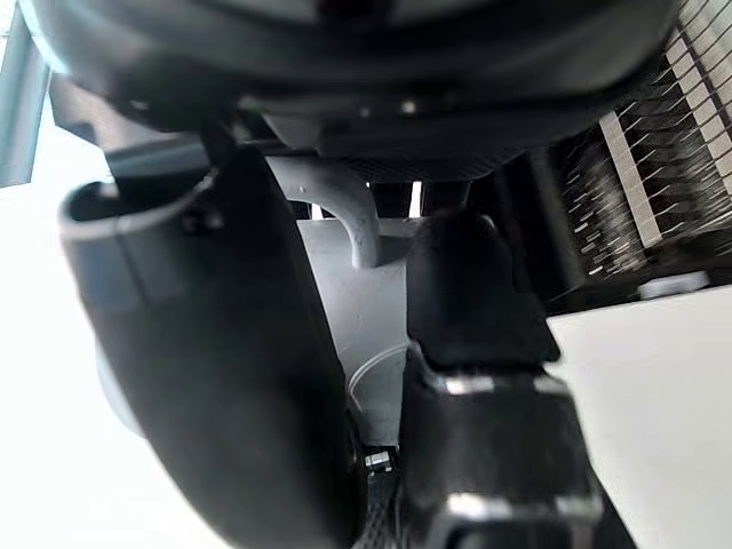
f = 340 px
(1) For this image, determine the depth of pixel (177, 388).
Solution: I'd say 5.0 centimetres.
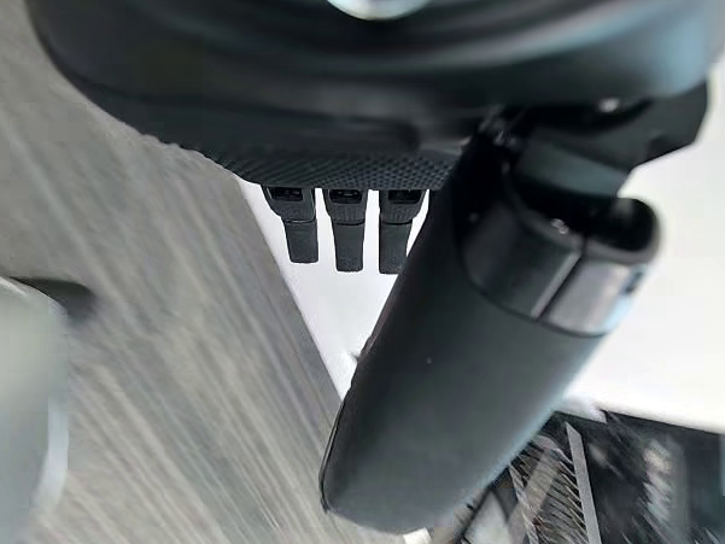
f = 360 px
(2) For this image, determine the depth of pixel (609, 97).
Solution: I'd say 4.2 centimetres.
